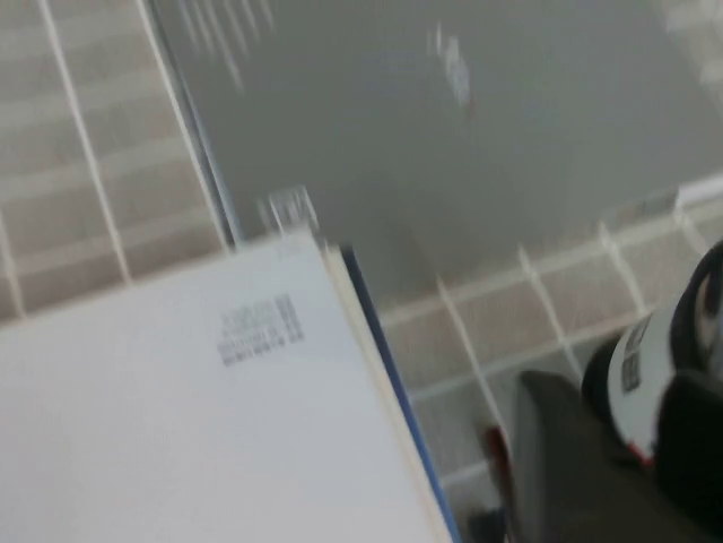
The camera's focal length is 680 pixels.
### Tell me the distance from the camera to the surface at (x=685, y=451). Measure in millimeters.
102 millimetres

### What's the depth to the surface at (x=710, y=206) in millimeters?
399 millimetres

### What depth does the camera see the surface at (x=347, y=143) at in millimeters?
390 millimetres

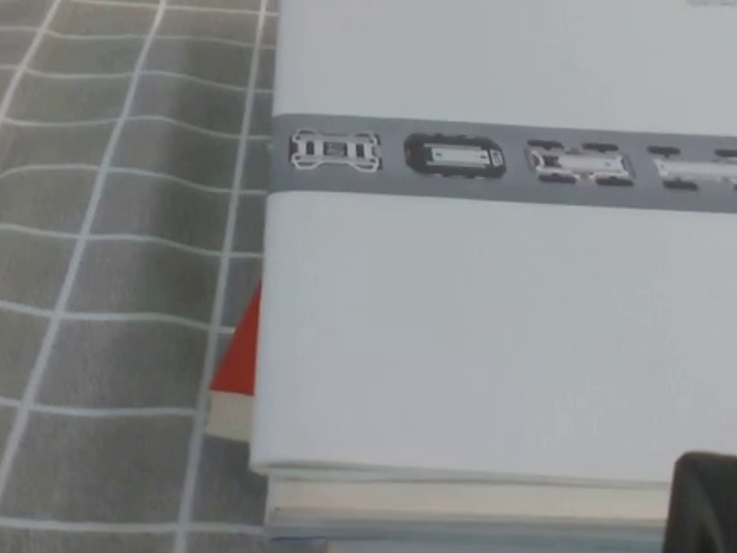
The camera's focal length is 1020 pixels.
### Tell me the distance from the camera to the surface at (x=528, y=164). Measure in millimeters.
307 millimetres

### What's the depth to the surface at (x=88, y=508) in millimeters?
264 millimetres

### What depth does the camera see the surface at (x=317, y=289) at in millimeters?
254 millimetres

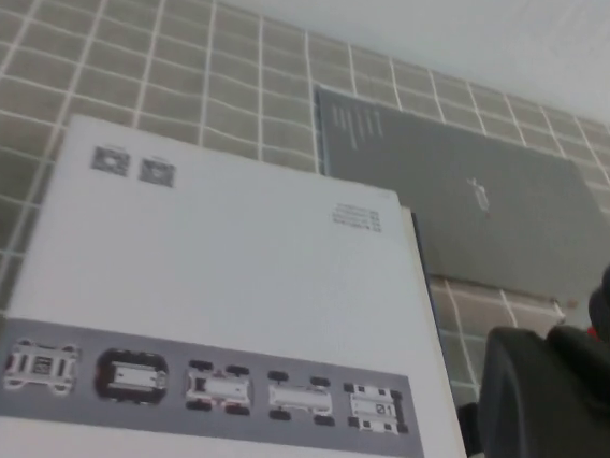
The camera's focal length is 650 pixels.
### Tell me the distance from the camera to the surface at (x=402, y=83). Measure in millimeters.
685 millimetres

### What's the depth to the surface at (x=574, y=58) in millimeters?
733 millimetres

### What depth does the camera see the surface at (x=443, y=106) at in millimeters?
680 millimetres

